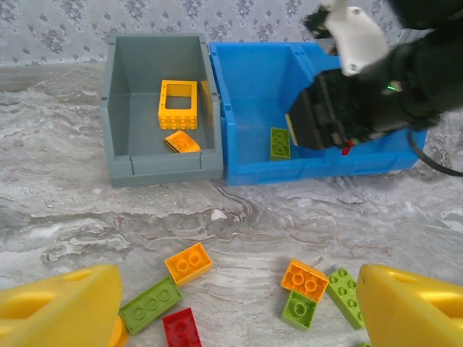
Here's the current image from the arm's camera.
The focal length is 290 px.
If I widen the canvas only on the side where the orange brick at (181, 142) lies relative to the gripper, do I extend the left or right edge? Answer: Left.
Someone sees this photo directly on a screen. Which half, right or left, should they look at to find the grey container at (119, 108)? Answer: Left.
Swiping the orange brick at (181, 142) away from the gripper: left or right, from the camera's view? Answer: Left.
